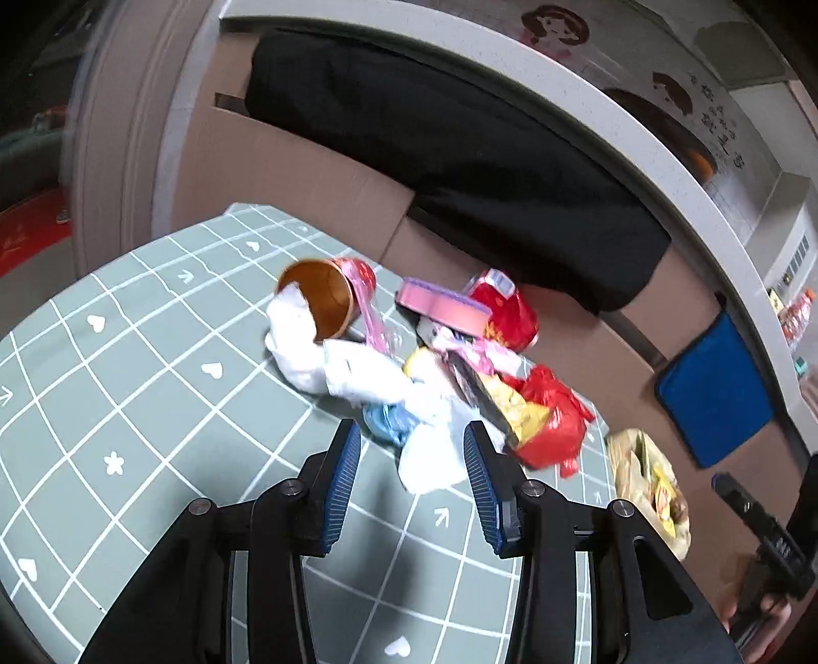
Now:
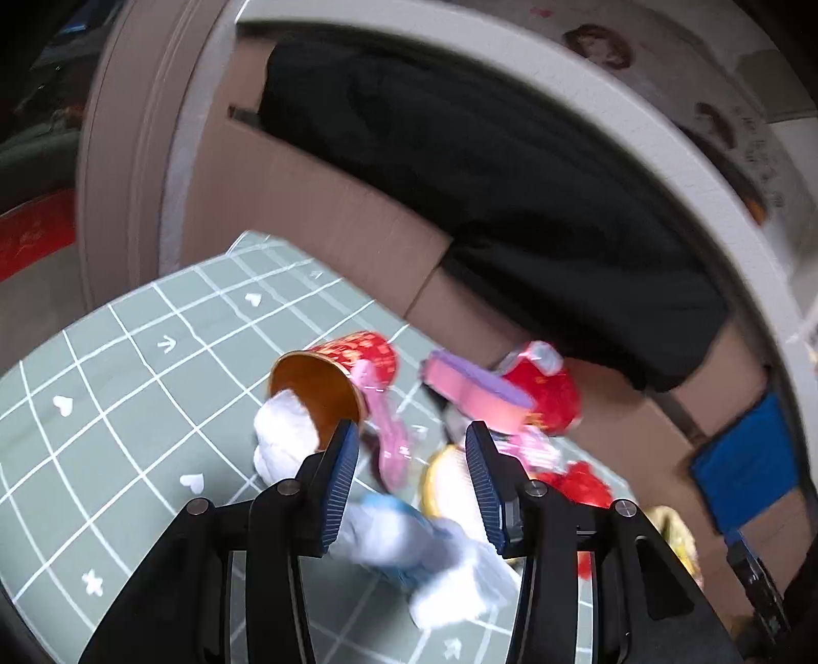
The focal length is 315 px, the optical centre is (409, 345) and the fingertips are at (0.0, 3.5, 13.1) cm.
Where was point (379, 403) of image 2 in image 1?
[365, 305]
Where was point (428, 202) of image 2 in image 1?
[394, 163]
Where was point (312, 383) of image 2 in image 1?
[312, 284]
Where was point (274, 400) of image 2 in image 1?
[281, 294]
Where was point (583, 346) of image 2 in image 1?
[534, 272]
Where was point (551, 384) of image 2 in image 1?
[509, 306]
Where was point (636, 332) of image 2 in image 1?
[577, 256]
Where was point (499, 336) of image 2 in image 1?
[459, 268]
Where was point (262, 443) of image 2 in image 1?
[272, 330]
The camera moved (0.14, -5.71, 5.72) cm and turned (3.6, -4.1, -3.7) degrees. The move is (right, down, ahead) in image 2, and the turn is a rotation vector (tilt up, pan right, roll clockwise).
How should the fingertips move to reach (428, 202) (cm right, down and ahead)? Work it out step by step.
In image 1: (394, 163)
Lens distortion: too large to triangulate
Depth ≈ 29.7 cm
Right of the camera ≈ 2.0 cm
Down from the camera ≈ -14.6 cm
Offset = (right, down, depth) − fingertips = (2.0, -14.6, 29.7) − (0.0, 3.5, 13.1) = (2.0, -18.1, 16.6) cm
Would the fingertips close on that exact spot? no
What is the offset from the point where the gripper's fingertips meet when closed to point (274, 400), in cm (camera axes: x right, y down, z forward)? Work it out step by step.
In image 1: (281, 294)
Lens distortion: too large to triangulate
Depth ≈ 15.9 cm
Right of the camera ≈ -7.3 cm
Down from the camera ≈ 3.0 cm
Offset = (right, down, depth) − fingertips = (-7.3, 3.0, 15.9) − (0.0, 3.5, 13.1) = (-7.3, -0.5, 2.8) cm
Would the fingertips close on that exact spot? no
